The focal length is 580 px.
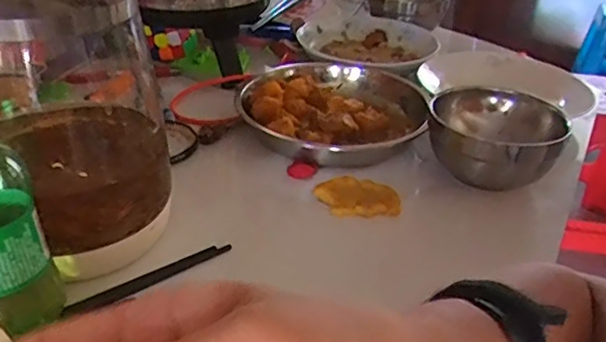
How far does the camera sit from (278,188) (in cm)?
53.8

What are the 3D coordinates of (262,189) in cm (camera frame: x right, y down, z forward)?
(-3.8, 1.7, 54.2)

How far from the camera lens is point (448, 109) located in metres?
0.588

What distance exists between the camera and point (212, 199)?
0.565 meters

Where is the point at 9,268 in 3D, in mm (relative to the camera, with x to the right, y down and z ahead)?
(-166, 55, 330)

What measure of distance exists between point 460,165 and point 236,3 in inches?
14.58

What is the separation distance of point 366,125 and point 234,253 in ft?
0.674

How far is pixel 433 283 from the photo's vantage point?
68.9 centimetres

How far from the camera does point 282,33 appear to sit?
2.855 ft

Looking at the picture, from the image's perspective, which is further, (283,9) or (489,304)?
(283,9)

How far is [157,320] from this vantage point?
0.168m

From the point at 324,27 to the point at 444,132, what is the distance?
1.309 feet

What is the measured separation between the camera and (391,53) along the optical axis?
83.9 centimetres

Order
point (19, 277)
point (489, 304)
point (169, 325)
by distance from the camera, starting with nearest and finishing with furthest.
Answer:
1. point (169, 325)
2. point (489, 304)
3. point (19, 277)

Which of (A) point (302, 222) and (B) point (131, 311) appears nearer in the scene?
(B) point (131, 311)

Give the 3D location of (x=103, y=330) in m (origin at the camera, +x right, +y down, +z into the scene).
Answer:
(-0.057, 0.045, 0.167)

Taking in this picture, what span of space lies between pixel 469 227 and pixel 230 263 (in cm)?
25.1

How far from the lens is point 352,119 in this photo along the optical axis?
0.632m

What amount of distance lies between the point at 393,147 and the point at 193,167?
0.199m

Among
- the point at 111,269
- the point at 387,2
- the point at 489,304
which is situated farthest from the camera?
the point at 387,2

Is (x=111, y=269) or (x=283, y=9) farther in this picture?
(x=283, y=9)

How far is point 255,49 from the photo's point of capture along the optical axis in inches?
33.40

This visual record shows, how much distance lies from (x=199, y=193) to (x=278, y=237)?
0.091 metres
